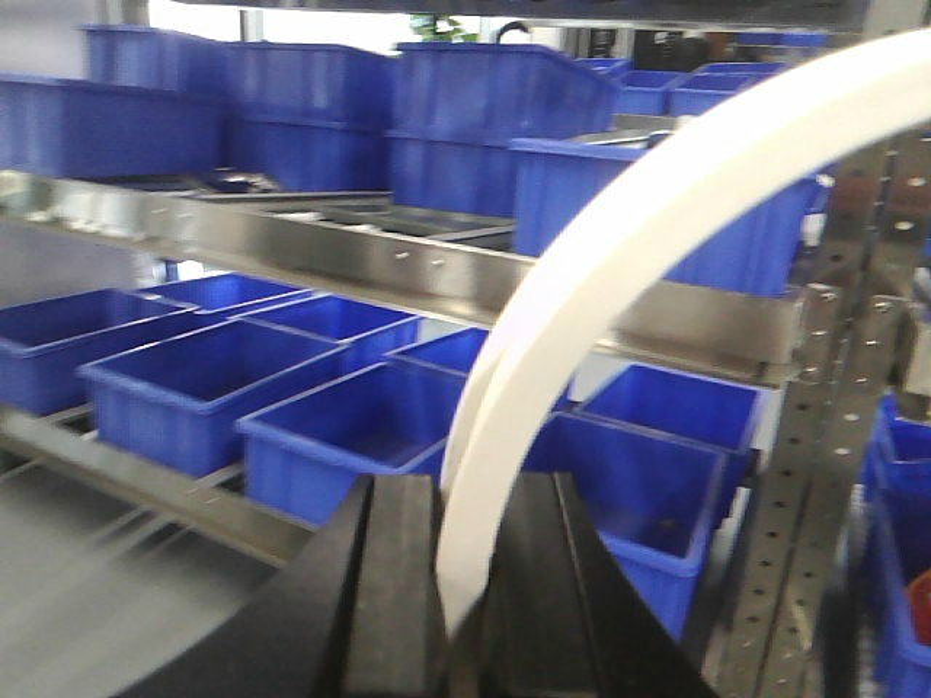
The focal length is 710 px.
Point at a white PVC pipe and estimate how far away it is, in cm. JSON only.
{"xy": [611, 247], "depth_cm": 7.7}
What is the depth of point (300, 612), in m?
0.074
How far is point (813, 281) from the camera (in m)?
0.804
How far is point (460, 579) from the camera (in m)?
0.088
